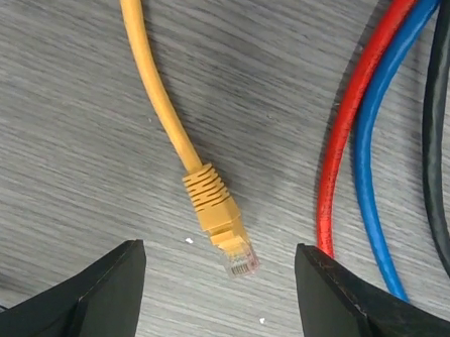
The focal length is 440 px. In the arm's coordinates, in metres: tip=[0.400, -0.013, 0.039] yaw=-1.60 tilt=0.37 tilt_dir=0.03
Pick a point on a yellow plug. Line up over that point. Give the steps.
Yellow plug: at (218, 213)
Spot straight below the gripper: (217, 236)
Offset right in the picture ≈ 0.001 m
Offset up in the picture ≈ 0.009 m
Picture right, in the arm's axes = (cos(yaw), sin(yaw)) = (cos(-1.60), sin(-1.60)) = (-0.029, -1.000)
Picture up, in the arm's axes = (-sin(yaw), cos(yaw)) = (1.000, -0.029)
Move = offset right × picture right + offset up × picture up = 0.001 × (-0.029, -1.000) + 0.009 × (1.000, -0.029) = (0.009, -0.001) m
Target = tip + move = (0.400, -0.013) + (0.009, -0.001) = (0.409, -0.014) m
Length of the move = √(0.009² + (-0.001)²) = 0.009 m
Lined up before the move (within 0.02 m)? 0.009 < 0.02, so yes
